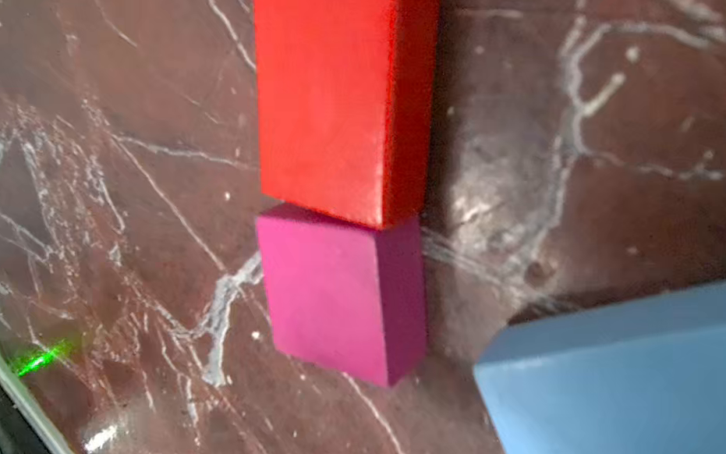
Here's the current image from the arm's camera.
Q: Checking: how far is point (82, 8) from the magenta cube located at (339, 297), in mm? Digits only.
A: 111
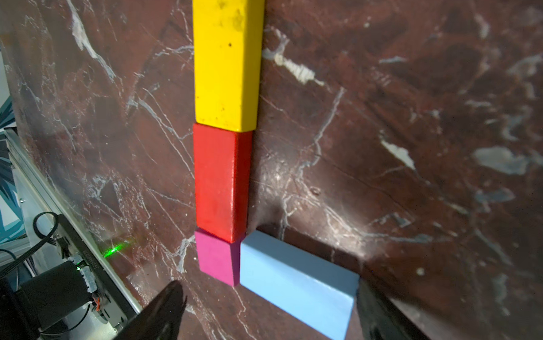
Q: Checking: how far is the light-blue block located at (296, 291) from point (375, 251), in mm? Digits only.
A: 42
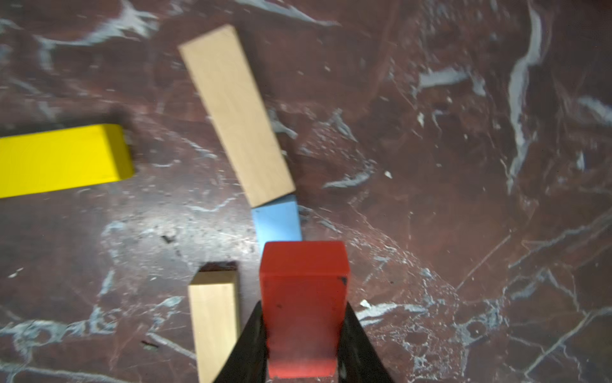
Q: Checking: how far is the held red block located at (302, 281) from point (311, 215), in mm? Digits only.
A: 85
